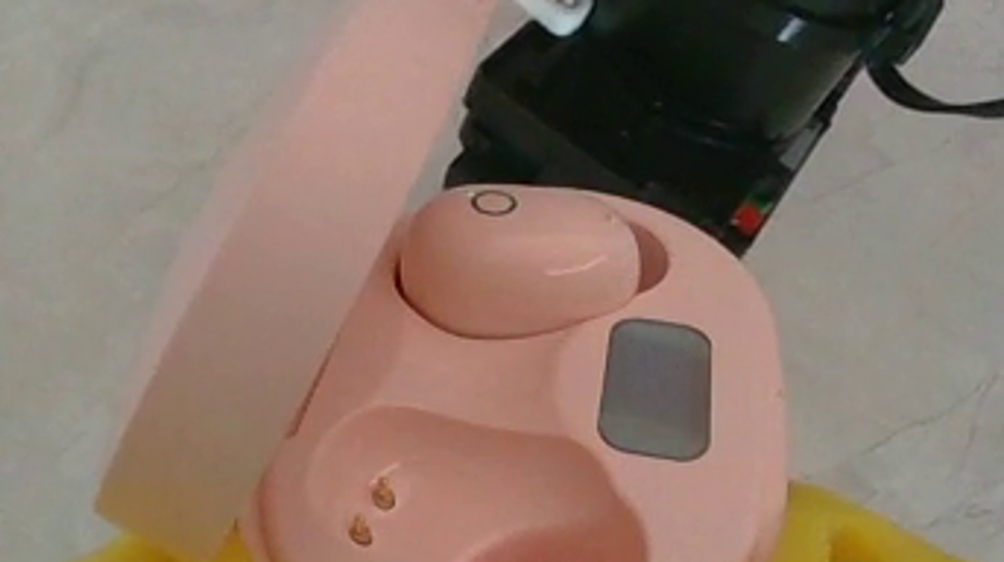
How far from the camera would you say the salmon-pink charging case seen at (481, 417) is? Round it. 9 centimetres.
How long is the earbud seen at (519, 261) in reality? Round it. 2 centimetres.
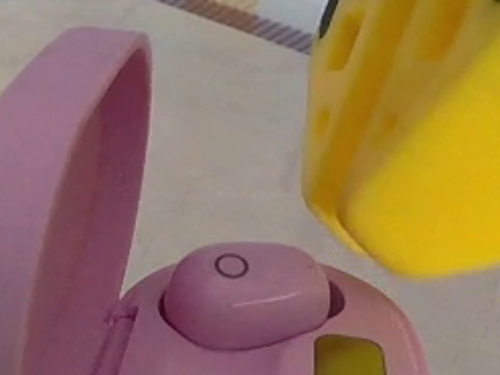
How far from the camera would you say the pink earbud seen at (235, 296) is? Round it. 10 centimetres.
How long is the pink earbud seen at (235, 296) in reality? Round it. 2 centimetres.
